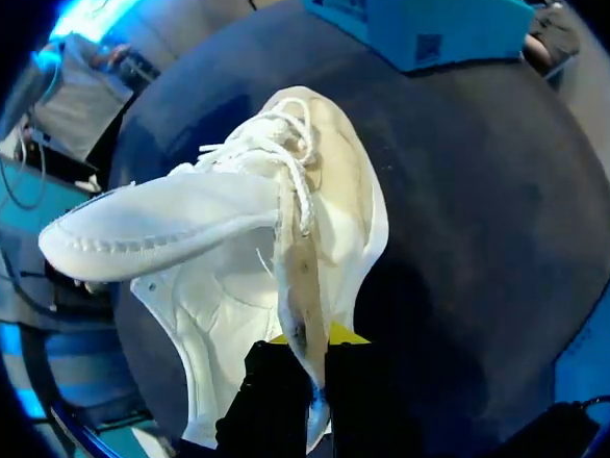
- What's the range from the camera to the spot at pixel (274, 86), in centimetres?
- The camera is 26.7 cm from the spot at pixel (274, 86).
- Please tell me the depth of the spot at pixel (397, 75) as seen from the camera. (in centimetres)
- Its depth is about 21.4 cm.
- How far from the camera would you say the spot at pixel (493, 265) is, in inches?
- 5.6 in from the camera.
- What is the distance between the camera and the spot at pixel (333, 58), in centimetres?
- I'd estimate 25.0 cm.
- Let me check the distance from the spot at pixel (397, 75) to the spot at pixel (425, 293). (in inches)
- I get 10.3 in.
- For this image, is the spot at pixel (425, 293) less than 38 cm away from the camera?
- yes
